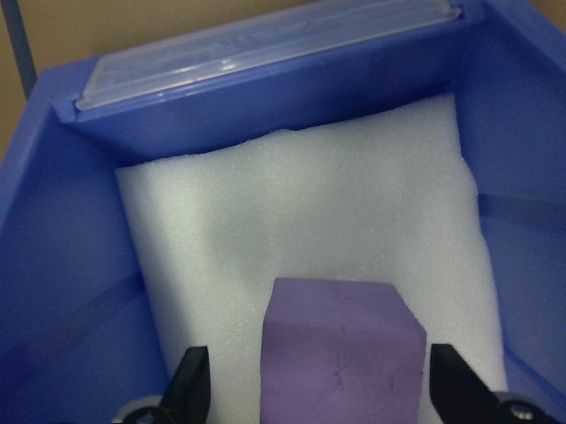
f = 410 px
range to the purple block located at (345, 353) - 14.8 centimetres
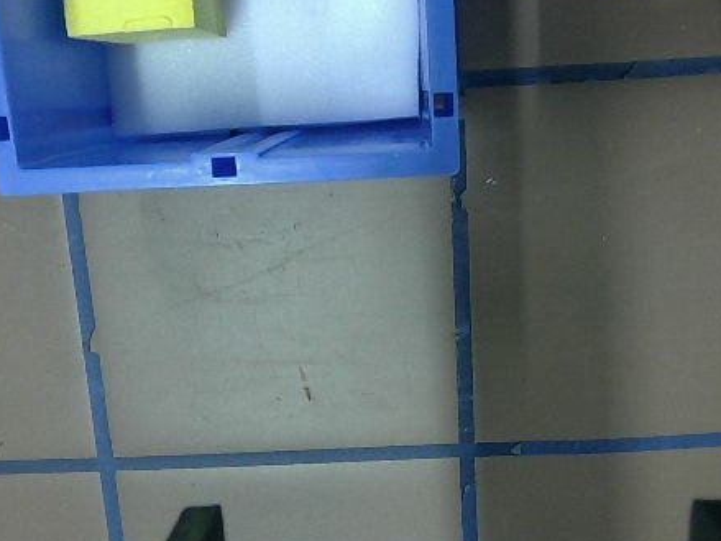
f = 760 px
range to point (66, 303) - 49.7 centimetres
